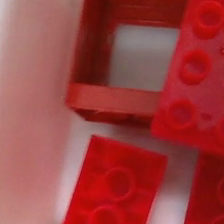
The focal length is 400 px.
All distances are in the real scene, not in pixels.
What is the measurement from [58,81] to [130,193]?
5.0 centimetres

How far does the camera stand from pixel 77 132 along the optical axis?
0.185 metres

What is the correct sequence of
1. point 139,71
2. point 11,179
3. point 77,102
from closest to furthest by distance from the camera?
point 11,179 → point 77,102 → point 139,71

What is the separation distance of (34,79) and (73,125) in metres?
0.055

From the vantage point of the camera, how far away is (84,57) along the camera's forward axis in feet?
0.541

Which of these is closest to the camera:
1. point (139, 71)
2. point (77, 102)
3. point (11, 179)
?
point (11, 179)

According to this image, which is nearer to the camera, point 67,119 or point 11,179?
point 11,179

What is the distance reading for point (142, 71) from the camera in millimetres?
185

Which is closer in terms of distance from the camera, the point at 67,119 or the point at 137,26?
the point at 67,119

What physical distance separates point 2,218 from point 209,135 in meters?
0.070

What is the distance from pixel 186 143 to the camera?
0.414ft

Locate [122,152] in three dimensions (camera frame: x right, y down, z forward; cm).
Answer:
(0.4, 1.6, 15.5)

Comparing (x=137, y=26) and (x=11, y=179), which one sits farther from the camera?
(x=137, y=26)

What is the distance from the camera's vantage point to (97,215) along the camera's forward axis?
15.1 centimetres

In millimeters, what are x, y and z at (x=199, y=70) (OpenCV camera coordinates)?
(28, -13, 128)

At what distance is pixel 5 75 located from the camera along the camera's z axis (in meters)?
0.118

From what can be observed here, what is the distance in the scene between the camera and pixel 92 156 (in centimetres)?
15.7

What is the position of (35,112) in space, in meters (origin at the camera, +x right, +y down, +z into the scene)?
(-0.026, 0.001, 0.138)

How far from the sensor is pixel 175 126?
12.6 cm

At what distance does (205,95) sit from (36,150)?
62 millimetres

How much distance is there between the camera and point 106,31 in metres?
0.185

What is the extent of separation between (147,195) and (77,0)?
81mm

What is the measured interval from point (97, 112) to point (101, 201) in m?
0.035
